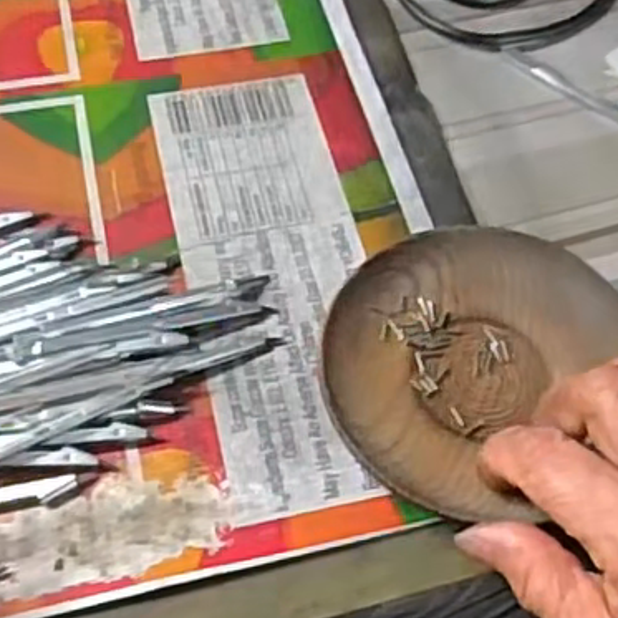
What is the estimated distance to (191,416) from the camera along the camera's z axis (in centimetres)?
33.5

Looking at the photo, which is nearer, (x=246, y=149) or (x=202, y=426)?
(x=202, y=426)

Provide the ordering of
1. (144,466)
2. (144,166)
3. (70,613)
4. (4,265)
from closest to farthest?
(70,613)
(144,466)
(4,265)
(144,166)

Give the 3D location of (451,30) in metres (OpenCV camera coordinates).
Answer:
(0.069, -0.136, 0.459)

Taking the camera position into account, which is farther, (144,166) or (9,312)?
(144,166)

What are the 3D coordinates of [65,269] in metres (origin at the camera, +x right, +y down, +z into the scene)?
(-0.091, -0.015, 0.356)

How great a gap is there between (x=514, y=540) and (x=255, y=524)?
0.082 meters

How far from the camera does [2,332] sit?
0.334m

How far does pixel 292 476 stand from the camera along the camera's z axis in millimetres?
325

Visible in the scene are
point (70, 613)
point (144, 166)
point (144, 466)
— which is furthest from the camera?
point (144, 166)

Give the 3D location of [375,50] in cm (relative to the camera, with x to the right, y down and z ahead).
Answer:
(3.1, -12.2, 44.3)

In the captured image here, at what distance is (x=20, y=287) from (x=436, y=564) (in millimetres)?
177

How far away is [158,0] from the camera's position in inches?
18.08

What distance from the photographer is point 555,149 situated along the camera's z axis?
416 mm

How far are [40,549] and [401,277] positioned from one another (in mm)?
159

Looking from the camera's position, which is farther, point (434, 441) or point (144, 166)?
point (144, 166)

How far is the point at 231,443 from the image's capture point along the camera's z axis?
1.085 feet

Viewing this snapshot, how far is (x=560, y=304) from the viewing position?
356 mm

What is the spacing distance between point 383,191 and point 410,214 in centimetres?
1.7

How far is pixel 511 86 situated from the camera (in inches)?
17.22

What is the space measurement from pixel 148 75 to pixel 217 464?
0.195 metres

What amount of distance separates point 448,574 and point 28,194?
22.1 cm

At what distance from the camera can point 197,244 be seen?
1.239ft
